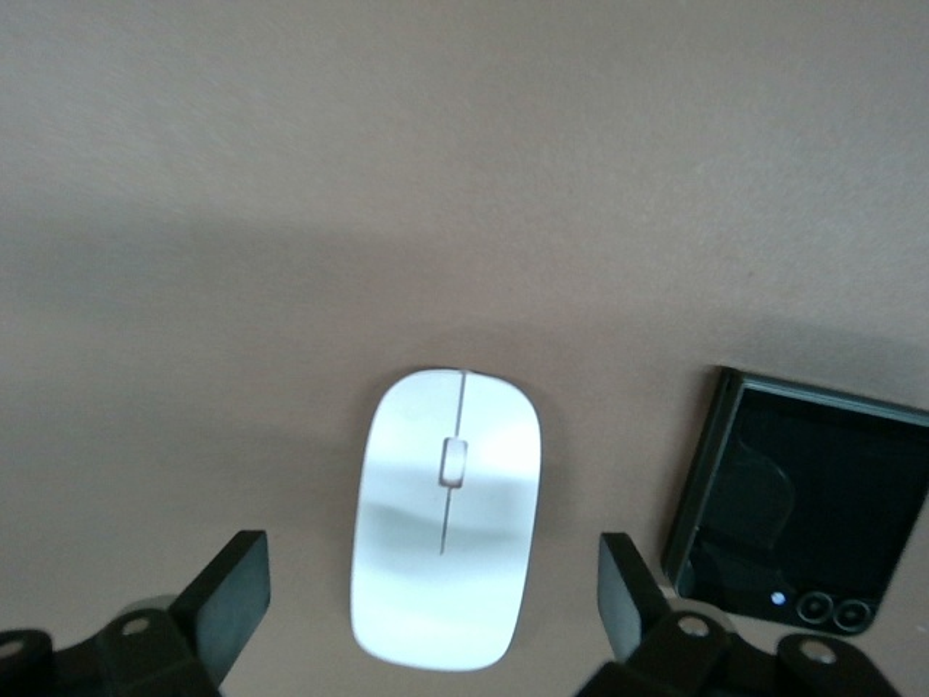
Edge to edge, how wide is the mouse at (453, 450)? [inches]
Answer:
2.2 in
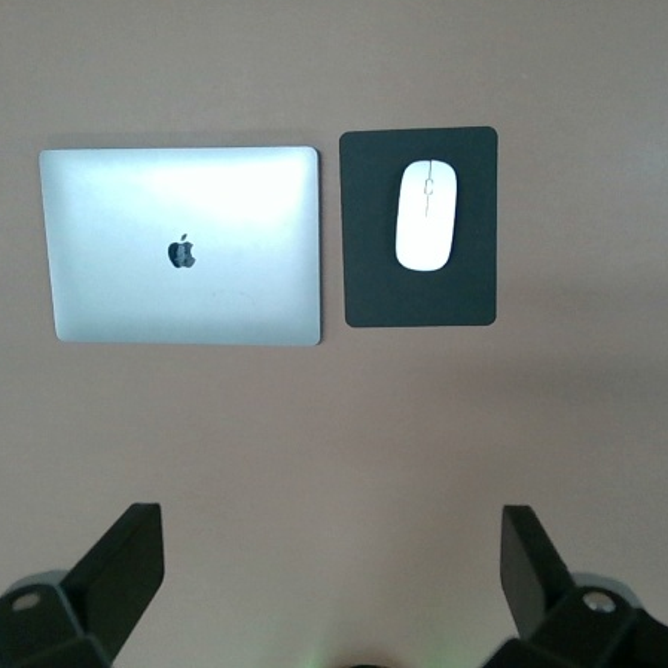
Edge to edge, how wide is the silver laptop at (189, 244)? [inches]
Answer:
8.3 in
